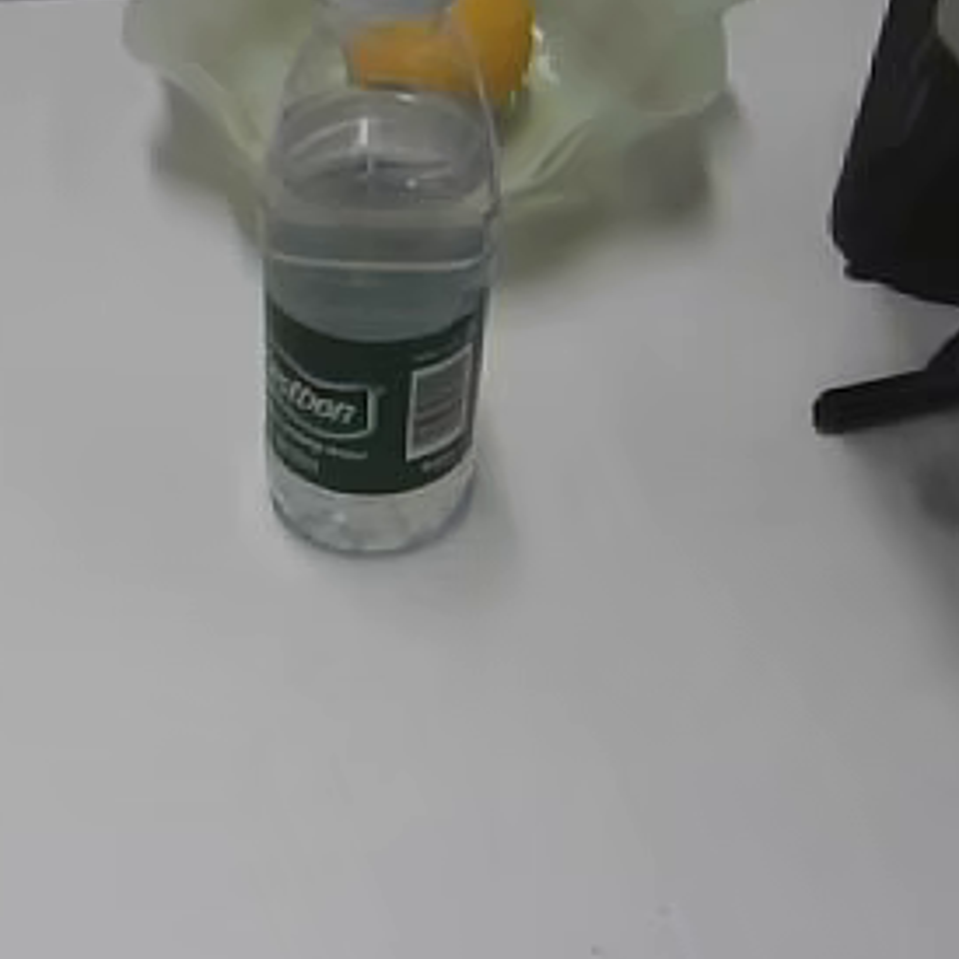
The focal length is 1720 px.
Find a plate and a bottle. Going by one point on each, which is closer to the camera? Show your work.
Plate: at (649, 26), depth ~ 59.7 cm
Bottle: at (386, 257), depth ~ 40.6 cm
Compare the depths: 40.6 < 59.7
Answer: bottle
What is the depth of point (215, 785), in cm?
42.5
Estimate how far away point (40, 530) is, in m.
0.484
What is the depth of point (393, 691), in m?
0.444
